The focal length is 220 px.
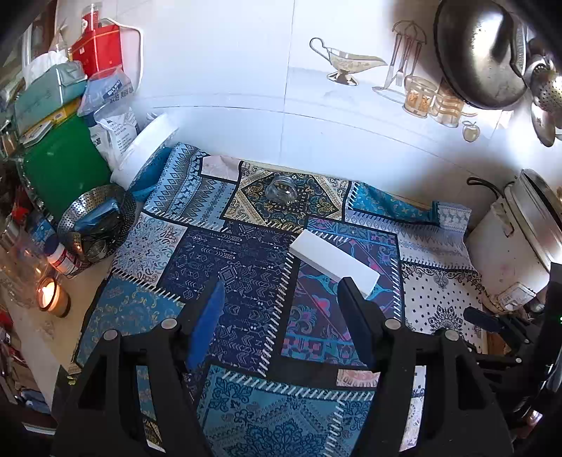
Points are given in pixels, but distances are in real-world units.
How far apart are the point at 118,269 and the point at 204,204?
0.734ft

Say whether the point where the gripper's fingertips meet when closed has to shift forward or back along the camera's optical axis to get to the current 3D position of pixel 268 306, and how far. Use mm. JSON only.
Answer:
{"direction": "forward", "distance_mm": 173}

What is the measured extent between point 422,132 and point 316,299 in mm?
359

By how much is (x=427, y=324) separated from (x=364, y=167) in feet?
1.084

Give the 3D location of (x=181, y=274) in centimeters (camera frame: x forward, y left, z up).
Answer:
(32.3, 16.6, -7.8)

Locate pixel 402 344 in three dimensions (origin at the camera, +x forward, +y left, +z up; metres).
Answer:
(0.060, -0.044, -0.042)

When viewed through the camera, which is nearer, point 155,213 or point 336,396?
point 336,396

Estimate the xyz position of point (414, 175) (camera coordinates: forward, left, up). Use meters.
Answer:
(0.384, -0.281, 0.109)

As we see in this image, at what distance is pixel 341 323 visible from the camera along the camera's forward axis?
0.958 ft

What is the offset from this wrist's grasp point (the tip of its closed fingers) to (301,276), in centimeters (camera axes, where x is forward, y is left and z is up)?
(21.1, -3.2, -4.5)

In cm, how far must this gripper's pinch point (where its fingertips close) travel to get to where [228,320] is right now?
19.8

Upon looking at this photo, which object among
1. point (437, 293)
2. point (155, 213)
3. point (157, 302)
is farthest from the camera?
point (155, 213)

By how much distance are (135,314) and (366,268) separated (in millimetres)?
388

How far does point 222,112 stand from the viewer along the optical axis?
384 mm

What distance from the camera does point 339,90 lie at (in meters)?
0.310

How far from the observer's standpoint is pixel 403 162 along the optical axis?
0.373 m

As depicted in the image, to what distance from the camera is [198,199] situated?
436 millimetres

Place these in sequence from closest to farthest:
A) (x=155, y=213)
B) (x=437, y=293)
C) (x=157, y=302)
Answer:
(x=157, y=302) < (x=437, y=293) < (x=155, y=213)

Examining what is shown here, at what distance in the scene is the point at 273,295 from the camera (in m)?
0.316

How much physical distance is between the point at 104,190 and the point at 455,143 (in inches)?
28.61

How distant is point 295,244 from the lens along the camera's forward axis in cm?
36.0

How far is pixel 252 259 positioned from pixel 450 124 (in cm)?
45.0

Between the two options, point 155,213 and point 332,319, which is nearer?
point 332,319

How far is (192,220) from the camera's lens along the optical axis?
0.397 metres

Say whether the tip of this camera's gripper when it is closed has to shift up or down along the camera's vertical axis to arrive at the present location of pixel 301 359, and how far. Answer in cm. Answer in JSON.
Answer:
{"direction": "down", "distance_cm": 14.7}

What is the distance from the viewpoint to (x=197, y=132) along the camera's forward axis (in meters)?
0.425

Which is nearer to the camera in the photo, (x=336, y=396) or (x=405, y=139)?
(x=336, y=396)
